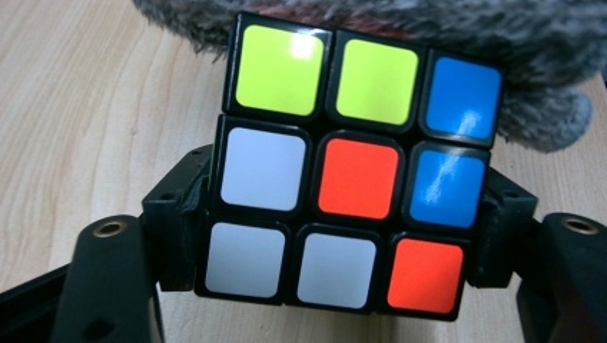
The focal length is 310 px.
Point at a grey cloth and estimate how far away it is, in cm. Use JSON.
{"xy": [543, 36], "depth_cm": 7.0}
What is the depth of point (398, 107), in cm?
6.8
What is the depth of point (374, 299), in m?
0.073
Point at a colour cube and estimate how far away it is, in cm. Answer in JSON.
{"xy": [357, 122], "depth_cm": 6.8}
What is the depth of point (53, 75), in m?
0.175
